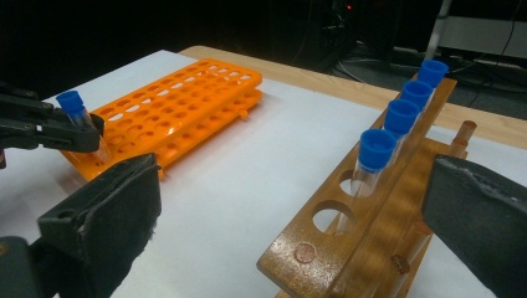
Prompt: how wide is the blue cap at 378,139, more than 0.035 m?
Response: no

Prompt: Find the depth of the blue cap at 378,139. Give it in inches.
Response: around 5.2 in

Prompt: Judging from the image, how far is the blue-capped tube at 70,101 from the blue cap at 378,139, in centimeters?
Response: around 22.7 cm

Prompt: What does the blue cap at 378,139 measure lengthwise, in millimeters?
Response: around 21 mm

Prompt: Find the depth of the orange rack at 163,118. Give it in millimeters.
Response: around 305 mm

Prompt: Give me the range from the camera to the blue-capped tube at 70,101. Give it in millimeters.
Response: around 213 mm

